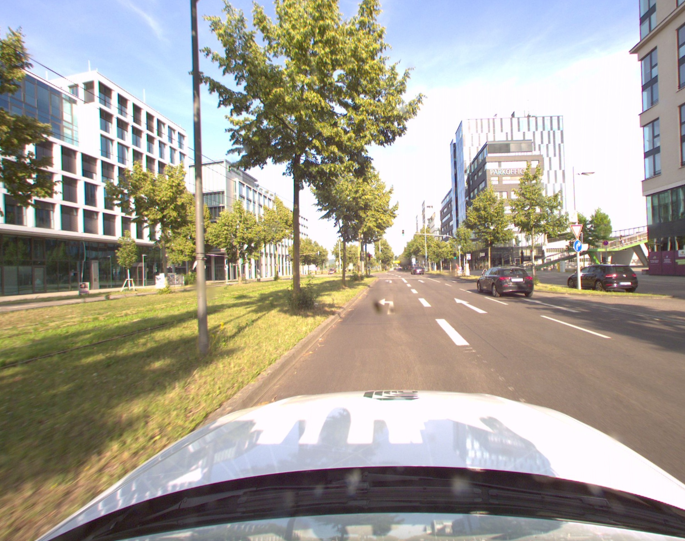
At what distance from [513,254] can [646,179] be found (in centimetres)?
4123

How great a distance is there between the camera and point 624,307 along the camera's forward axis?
10.0 meters

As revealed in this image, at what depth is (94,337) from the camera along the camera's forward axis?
8225 millimetres

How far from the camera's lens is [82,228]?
44.8 meters

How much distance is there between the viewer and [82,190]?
44.9 m

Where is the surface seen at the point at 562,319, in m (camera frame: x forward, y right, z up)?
(8.46, 6.11, -1.34)

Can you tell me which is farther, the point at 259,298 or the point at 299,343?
the point at 259,298

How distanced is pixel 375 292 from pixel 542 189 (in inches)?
460

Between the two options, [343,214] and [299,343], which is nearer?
[299,343]

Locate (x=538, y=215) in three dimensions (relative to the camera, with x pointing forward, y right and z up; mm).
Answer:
(18373, 11760, 3256)

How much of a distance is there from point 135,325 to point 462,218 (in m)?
26.3

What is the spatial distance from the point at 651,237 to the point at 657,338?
2754 centimetres

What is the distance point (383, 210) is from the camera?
31146 mm

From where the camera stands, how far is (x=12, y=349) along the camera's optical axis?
24.4 ft

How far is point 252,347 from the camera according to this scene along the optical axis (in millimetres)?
6080

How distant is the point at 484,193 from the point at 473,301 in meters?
18.0

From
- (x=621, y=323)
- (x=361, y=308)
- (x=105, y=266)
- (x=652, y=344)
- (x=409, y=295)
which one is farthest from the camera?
(x=105, y=266)

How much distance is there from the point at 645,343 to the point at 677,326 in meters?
2.81

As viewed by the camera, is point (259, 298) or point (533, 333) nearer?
point (533, 333)

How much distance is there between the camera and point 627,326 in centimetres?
716

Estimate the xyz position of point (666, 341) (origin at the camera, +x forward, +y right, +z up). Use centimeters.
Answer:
(567, 629, -136)

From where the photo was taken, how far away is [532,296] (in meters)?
14.1

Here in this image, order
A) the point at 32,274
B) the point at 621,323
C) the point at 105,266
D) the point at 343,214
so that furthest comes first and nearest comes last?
the point at 105,266
the point at 32,274
the point at 343,214
the point at 621,323
